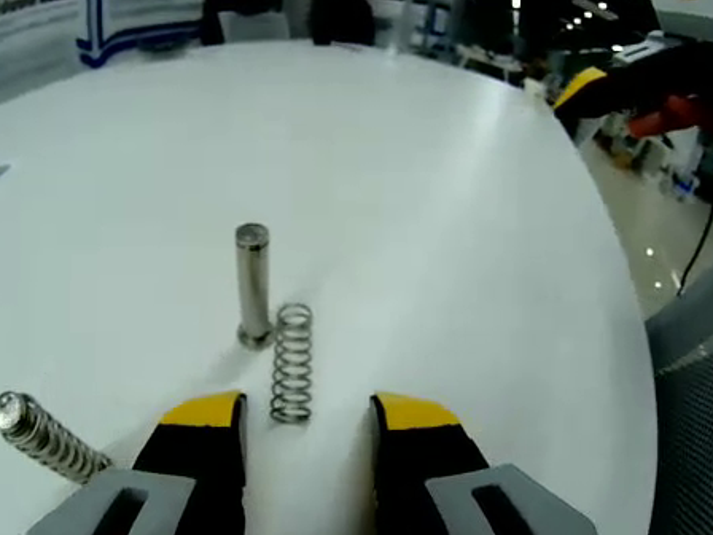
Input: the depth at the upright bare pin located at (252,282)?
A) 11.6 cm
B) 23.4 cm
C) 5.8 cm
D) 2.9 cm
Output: A)
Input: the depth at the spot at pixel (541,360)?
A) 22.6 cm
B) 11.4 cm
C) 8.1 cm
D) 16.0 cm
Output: D)
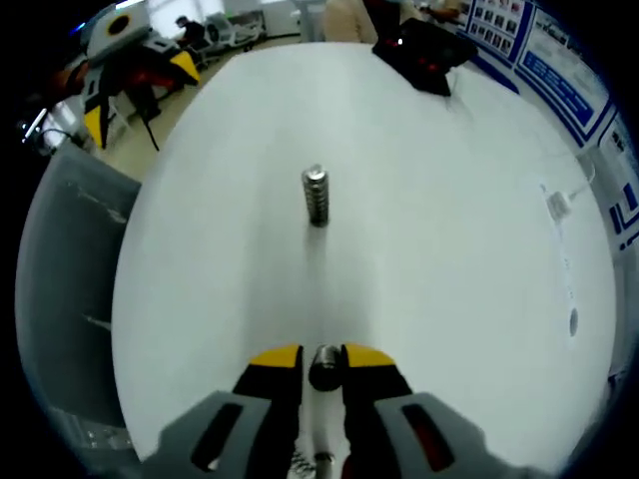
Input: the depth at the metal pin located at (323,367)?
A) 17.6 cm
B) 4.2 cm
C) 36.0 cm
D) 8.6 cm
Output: D)
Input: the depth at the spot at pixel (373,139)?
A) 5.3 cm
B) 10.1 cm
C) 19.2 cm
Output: C)
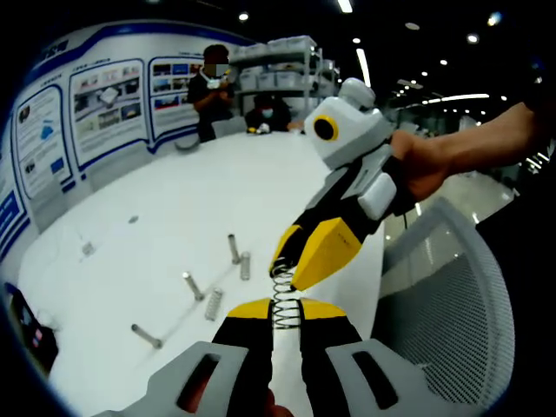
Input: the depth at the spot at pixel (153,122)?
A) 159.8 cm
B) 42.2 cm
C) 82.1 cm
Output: A)
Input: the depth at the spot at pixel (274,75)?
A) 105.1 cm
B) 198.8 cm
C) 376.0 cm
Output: B)
